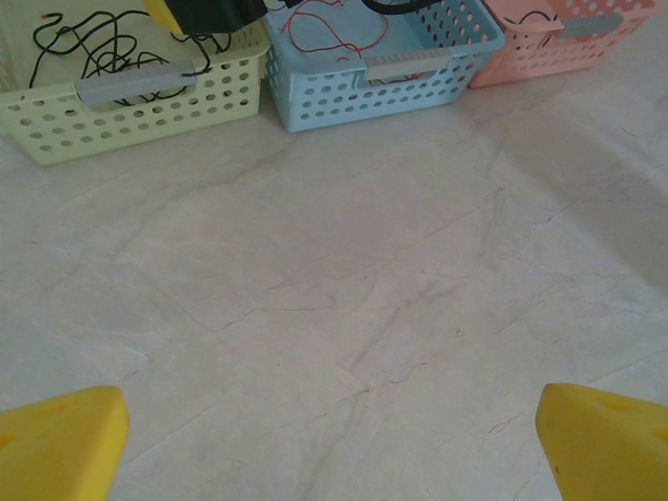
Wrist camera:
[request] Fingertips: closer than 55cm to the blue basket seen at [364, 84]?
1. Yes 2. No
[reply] 1
